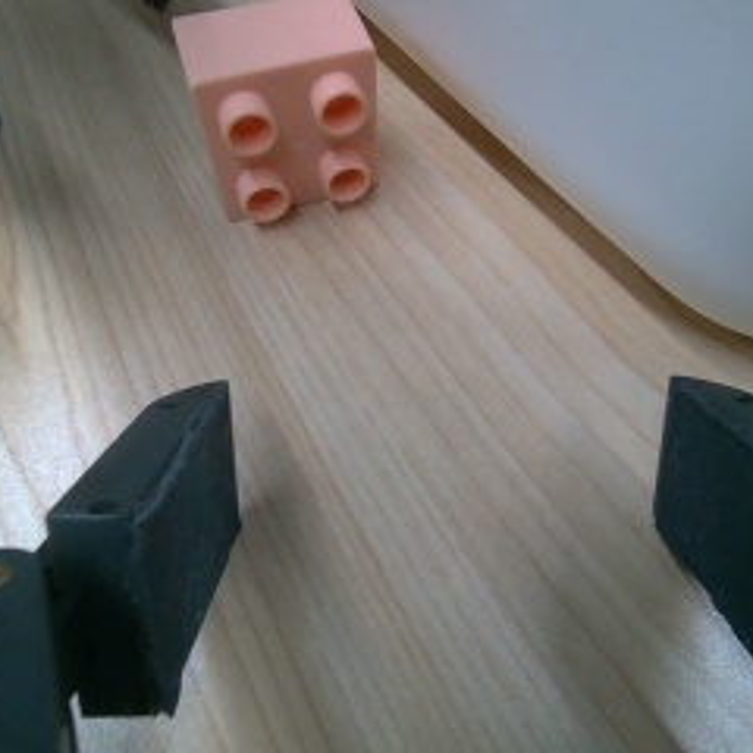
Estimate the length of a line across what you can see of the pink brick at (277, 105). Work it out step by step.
Real size ≈ 3.1 cm
Endpoints: (202, 124), (376, 82)
Size in pixels = √((376 − 202)² + (124 − 82)²) = 179 px
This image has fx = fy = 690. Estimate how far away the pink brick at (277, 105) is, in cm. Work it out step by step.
Depth = focal length × real size / size in pixels = 690 × 3.1 / 179 = 11.9 cm
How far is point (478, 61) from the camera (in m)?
0.12
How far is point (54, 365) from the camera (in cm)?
12.0
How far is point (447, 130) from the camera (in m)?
0.15
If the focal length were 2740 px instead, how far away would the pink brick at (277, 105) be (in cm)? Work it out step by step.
Depth = focal length × real size / size in pixels = 2740 × 3.1 / 179 = 47.5 cm
